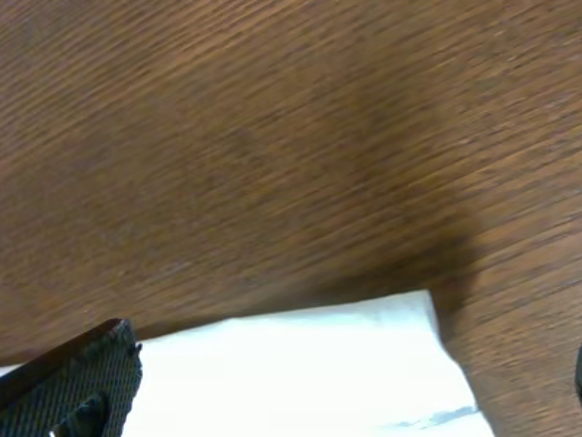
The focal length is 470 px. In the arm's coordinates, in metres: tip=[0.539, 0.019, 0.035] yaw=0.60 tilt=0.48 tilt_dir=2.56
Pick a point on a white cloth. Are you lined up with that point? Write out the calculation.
White cloth: pixel (335, 370)
Where the gripper would land: (386, 297)
Offset right in the picture ~ -0.016 m
Offset up in the picture ~ -0.023 m
Picture right, in the arm's axes = (cos(yaw), sin(yaw)) = (cos(0.60), sin(0.60)) = (0.825, 0.565)
Picture up, in the arm's axes = (-sin(yaw), cos(yaw)) = (-0.565, 0.825)
Move = offset right * picture right + offset up * picture up = -0.016 * (0.825, 0.565) + (-0.023) * (-0.565, 0.825) = (0.000, -0.028) m
Target = tip + move = (0.539, 0.019) + (0.000, -0.028) = (0.539, -0.009) m
Length of the move = sqrt(0.000**2 + (-0.028)**2) = 0.028 m
Lined up (within 0.02 m)? 0.028 >= 0.02, so no
